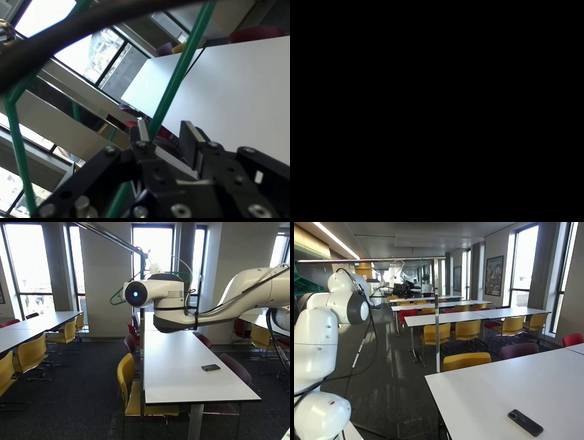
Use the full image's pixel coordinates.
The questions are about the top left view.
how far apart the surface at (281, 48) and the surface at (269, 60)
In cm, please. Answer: 7.5
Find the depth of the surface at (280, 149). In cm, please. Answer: 80.9
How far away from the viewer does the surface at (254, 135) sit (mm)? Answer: 929
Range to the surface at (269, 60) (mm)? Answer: 1125
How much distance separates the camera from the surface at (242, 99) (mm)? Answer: 1114
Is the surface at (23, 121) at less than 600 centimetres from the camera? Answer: Yes
